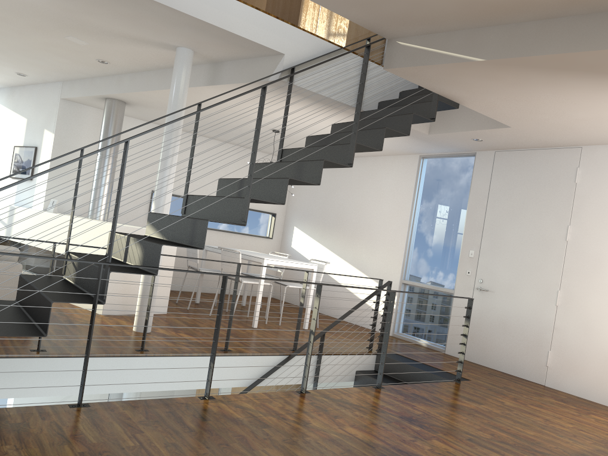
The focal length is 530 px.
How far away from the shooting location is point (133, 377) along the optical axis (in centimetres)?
369

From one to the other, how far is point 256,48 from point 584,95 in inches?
94.2

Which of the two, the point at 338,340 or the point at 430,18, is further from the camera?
the point at 338,340

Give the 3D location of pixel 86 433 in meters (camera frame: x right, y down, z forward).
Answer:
(-0.94, 0.88, 2.25)

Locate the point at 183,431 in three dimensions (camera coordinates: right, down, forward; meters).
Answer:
(-0.56, 0.95, 2.44)

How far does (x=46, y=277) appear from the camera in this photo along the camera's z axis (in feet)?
10.7

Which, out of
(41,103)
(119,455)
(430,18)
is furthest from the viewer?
(41,103)

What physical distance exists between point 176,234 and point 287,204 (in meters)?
5.19

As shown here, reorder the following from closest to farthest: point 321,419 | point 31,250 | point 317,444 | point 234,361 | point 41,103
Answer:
point 317,444 → point 321,419 → point 234,361 → point 31,250 → point 41,103

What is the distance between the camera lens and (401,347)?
562cm

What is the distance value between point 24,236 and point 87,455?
4.53 m

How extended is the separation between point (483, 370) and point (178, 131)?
11.7ft

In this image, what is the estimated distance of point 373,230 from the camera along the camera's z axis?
680 centimetres

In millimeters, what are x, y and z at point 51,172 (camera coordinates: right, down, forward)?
(-3025, -664, 6355)

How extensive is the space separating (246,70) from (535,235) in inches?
121

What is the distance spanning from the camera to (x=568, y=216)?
4.82 m

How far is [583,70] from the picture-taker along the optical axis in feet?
10.2

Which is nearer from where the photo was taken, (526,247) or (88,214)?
(526,247)

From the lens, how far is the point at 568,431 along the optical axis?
3412mm

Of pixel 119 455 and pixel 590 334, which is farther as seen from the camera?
pixel 590 334

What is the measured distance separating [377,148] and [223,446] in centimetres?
224

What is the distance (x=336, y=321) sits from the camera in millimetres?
4733

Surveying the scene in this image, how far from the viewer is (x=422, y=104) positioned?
411 centimetres
